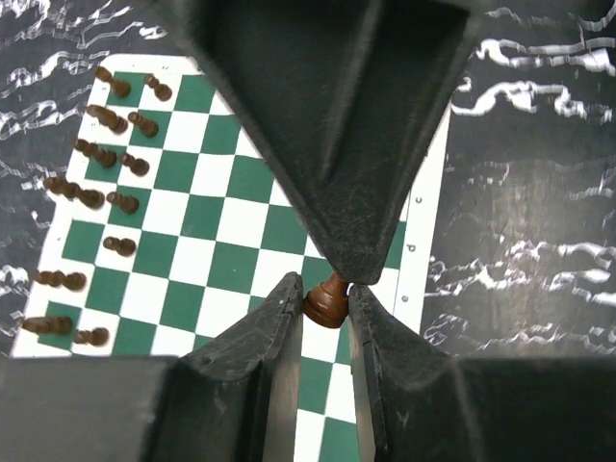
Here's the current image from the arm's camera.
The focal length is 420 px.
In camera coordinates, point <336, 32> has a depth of 0.10 m.
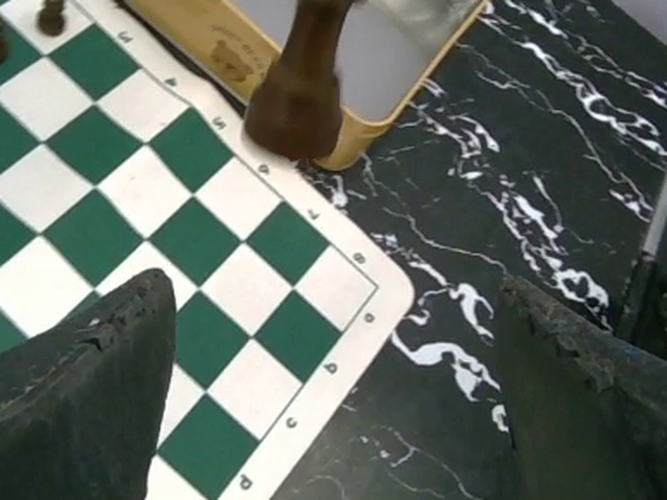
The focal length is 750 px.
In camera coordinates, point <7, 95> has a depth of 0.38 m.
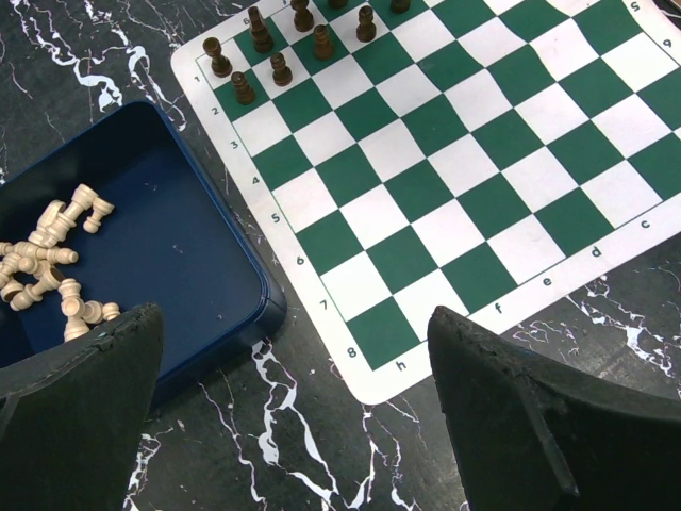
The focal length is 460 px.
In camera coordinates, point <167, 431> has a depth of 0.31 m.
